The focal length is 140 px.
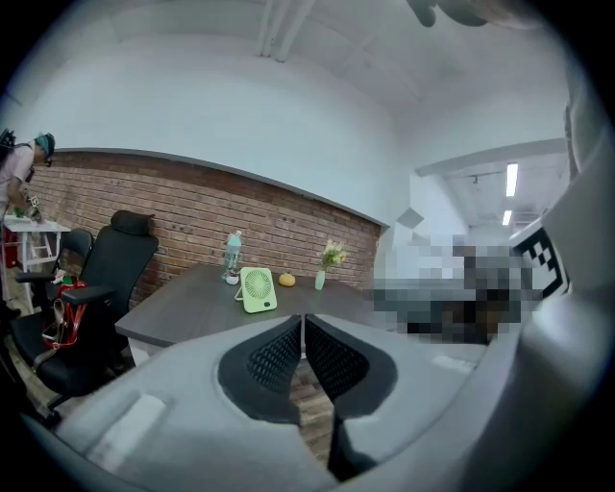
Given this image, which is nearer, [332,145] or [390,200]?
[332,145]

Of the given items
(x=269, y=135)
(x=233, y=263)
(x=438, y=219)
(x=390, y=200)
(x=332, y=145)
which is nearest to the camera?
(x=233, y=263)

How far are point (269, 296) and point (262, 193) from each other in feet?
2.642

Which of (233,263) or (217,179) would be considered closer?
(233,263)

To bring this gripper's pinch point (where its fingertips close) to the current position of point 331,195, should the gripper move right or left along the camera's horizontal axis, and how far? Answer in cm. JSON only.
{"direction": "right", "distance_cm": 20.4}

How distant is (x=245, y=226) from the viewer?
1013mm

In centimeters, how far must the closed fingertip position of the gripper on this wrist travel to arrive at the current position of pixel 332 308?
59.9

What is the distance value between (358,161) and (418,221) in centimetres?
102.7

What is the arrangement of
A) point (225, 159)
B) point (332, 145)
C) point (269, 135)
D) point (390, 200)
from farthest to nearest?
point (390, 200)
point (332, 145)
point (269, 135)
point (225, 159)

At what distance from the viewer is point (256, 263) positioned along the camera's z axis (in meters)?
1.057

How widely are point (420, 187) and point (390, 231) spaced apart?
2.253 feet

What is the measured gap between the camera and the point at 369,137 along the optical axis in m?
1.320

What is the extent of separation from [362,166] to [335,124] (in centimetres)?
48.6

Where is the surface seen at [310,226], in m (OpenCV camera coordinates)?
(0.050, -0.149, 1.230)

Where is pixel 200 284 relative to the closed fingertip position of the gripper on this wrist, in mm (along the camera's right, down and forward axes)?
(-471, 130, 440)

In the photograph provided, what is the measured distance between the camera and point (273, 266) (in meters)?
1.112

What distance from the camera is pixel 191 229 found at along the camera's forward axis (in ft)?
2.807

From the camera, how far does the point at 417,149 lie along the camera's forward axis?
52.26 inches

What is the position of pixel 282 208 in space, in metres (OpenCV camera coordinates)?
(-0.174, -0.283, 1.121)

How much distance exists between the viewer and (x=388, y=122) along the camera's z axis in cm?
150.2

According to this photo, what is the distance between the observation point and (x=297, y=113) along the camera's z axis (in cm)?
97.1

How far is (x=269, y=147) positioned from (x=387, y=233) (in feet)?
4.729

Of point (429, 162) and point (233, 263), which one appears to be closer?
point (233, 263)

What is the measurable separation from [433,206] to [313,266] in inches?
97.52

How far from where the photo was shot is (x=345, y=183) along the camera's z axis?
1.198m

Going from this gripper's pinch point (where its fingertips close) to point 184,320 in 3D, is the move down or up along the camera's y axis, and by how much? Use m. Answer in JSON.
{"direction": "down", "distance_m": 0.153}

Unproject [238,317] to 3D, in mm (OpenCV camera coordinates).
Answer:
(-208, 232, 404)
